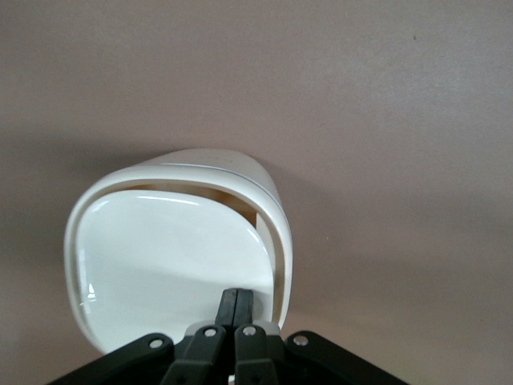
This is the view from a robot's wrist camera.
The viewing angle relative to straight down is 15 deg.
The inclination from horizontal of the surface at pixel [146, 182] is 20 deg.
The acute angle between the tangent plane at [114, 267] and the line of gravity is 86 deg.
